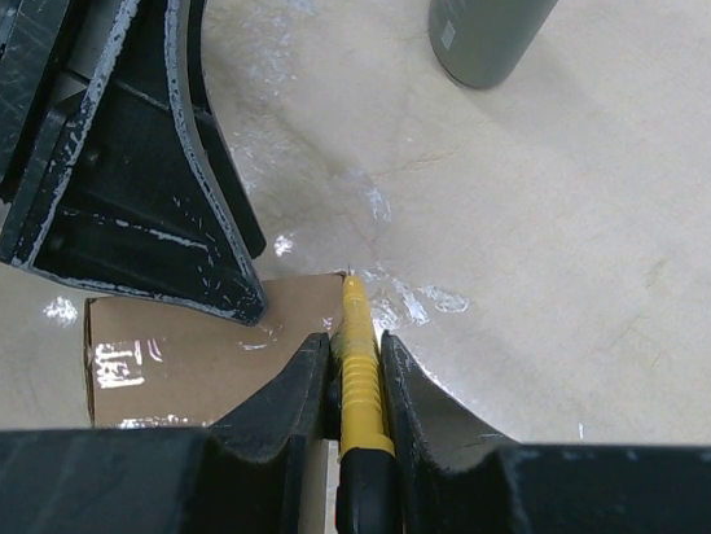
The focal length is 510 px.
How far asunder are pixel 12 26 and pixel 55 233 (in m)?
0.06

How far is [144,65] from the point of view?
13.9 centimetres

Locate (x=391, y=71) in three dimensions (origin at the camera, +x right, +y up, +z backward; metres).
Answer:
(0.025, 0.133, -0.351)

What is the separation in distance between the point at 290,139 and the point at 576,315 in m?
0.22

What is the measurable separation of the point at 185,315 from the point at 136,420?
46mm

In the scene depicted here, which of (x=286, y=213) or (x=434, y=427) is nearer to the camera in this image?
(x=434, y=427)

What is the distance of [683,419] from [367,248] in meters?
0.23

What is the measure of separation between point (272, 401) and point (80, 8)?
0.12 metres

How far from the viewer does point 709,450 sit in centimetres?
3.3

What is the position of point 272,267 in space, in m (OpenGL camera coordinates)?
(-0.052, 0.000, -0.323)

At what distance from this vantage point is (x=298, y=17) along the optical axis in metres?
0.35

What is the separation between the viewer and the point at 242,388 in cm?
20.9

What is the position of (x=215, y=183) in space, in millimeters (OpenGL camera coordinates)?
(-45, 27, -164)

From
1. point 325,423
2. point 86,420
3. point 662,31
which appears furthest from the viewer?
point 662,31

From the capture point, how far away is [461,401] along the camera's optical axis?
0.31 meters

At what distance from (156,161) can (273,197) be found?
177 millimetres

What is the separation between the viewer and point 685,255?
0.34 m

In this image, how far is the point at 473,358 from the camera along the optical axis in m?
0.32

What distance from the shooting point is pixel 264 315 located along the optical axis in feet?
0.70

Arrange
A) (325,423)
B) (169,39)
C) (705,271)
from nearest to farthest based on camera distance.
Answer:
(325,423), (169,39), (705,271)

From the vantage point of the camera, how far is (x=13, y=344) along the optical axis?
1.004ft

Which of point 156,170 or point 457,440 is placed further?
point 156,170

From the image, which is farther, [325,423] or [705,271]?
[705,271]
